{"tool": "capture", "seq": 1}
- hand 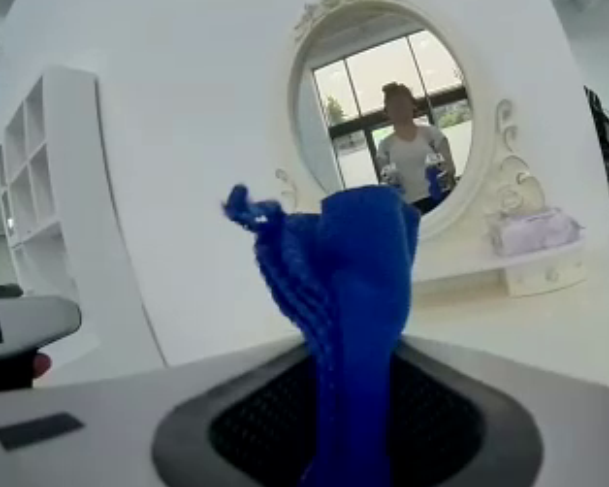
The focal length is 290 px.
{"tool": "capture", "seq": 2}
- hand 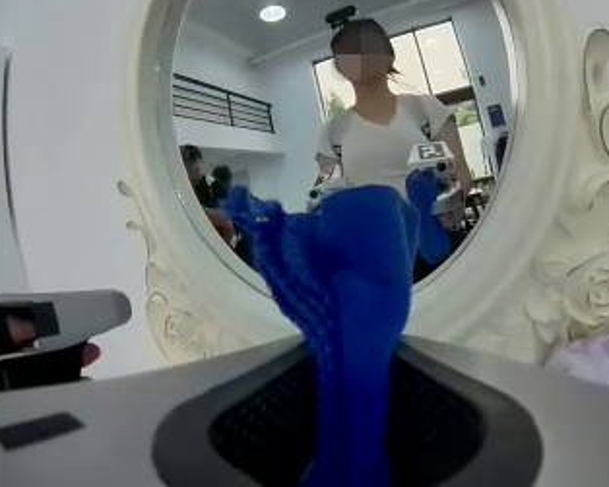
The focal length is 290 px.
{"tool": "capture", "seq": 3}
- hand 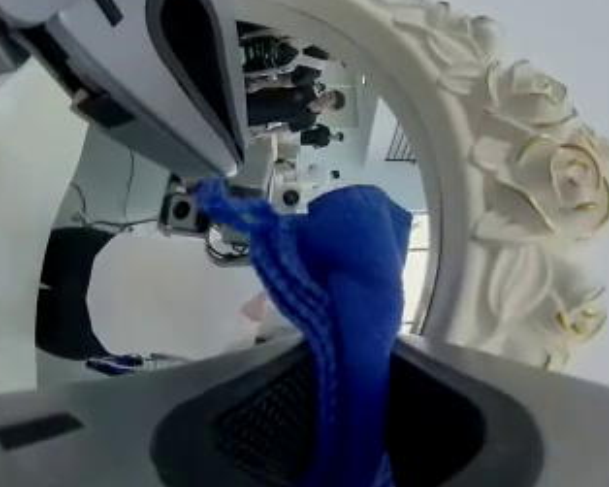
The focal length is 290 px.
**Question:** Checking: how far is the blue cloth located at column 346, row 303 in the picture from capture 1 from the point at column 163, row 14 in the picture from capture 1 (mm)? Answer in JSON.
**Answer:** {"answer_mm": 1238}

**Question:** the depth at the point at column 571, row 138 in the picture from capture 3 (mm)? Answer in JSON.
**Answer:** {"answer_mm": 93}

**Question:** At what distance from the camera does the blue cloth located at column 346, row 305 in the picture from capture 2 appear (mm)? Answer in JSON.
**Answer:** {"answer_mm": 90}

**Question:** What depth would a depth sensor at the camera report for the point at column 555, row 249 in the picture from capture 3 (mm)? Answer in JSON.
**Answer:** {"answer_mm": 92}

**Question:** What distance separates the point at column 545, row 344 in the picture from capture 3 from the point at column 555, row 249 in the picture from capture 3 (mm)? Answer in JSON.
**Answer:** {"answer_mm": 38}

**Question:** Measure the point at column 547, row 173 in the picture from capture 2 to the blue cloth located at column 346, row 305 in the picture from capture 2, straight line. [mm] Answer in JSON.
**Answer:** {"answer_mm": 213}

